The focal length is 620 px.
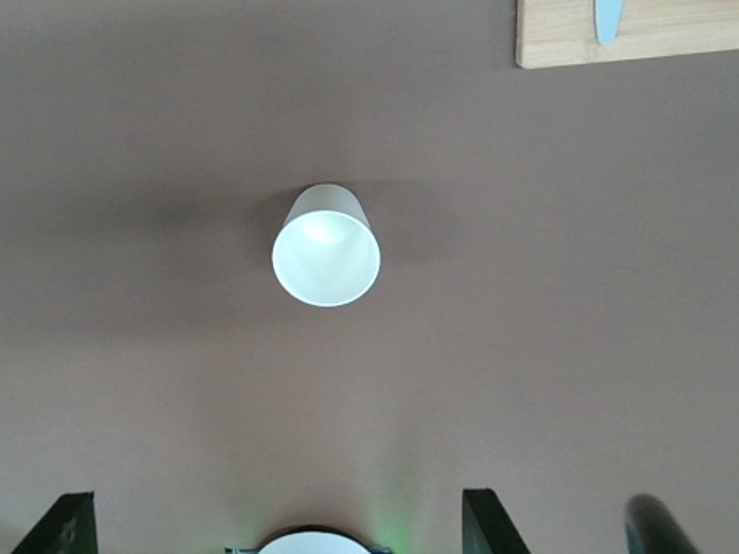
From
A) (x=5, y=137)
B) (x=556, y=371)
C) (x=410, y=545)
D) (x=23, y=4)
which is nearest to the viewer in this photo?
(x=23, y=4)

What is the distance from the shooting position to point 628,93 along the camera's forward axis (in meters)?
0.477

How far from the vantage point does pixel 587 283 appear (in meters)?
0.556

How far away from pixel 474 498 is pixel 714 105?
0.448 meters

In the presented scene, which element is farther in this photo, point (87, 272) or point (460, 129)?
point (87, 272)

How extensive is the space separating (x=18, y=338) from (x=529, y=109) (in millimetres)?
488

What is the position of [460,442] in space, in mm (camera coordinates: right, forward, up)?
(91, 640, -168)

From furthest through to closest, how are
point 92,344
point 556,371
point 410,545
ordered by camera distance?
1. point 410,545
2. point 556,371
3. point 92,344

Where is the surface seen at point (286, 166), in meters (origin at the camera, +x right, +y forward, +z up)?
(-0.066, 0.490, 0.088)

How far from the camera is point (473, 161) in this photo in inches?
19.54

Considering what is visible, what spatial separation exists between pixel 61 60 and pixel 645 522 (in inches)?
18.49

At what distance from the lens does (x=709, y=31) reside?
45.2cm

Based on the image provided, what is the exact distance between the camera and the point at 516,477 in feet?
2.191

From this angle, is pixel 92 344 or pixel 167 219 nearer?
pixel 167 219

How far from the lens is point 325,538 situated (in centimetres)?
68.4

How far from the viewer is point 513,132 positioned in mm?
486

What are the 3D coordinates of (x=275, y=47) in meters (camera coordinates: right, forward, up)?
(-0.068, 0.445, 0.167)

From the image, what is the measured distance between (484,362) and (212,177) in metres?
0.300

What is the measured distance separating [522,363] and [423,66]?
0.957 ft

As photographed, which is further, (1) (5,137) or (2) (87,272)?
(2) (87,272)

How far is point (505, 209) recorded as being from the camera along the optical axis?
0.518 m

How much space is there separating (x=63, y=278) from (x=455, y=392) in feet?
1.236

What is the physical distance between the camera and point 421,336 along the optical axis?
575 millimetres
